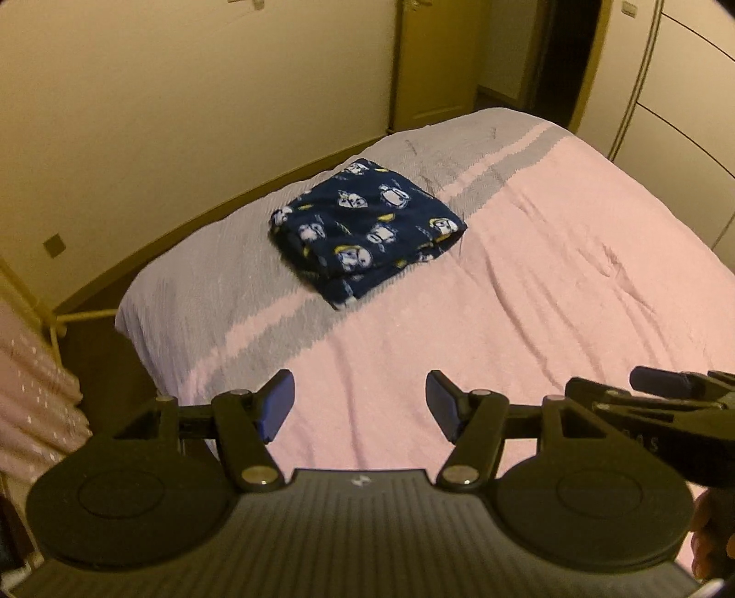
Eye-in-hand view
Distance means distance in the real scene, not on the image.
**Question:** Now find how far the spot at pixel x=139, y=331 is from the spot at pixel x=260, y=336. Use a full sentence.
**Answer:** The direct distance between the spot at pixel x=260, y=336 and the spot at pixel x=139, y=331 works out to 25.6 cm.

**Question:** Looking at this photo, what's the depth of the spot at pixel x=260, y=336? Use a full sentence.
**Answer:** The range from the camera to the spot at pixel x=260, y=336 is 43.7 cm.

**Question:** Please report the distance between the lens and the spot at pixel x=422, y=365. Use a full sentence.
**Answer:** The estimated depth of the spot at pixel x=422, y=365 from the camera is 43.6 cm.

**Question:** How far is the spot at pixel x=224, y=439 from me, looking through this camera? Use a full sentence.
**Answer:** Judging by eye, the spot at pixel x=224, y=439 is 6.5 cm from the camera.

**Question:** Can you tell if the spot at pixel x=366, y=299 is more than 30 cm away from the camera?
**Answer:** yes

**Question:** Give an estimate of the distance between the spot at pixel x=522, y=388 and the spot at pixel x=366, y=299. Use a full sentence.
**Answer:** As the crow flies, the spot at pixel x=522, y=388 to the spot at pixel x=366, y=299 is 30.8 cm.

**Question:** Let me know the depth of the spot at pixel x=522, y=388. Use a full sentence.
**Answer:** The distance from the camera to the spot at pixel x=522, y=388 is 41.4 cm.

